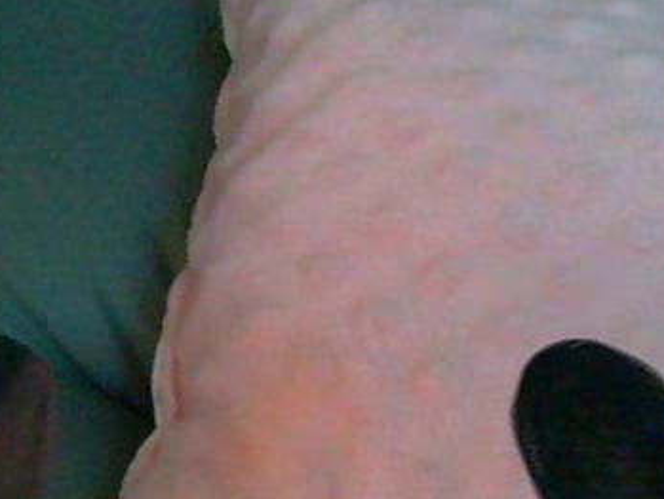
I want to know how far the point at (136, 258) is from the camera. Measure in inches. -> 9.0 in
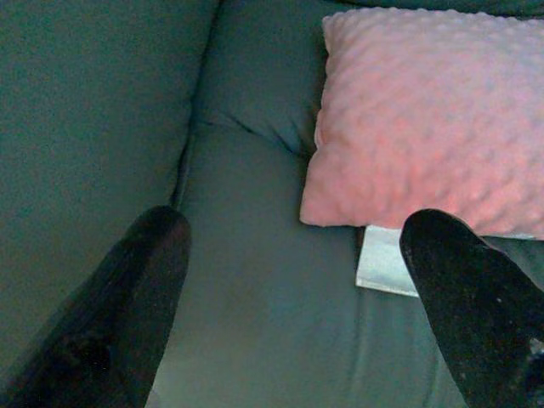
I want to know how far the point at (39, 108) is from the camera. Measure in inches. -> 6.7 in
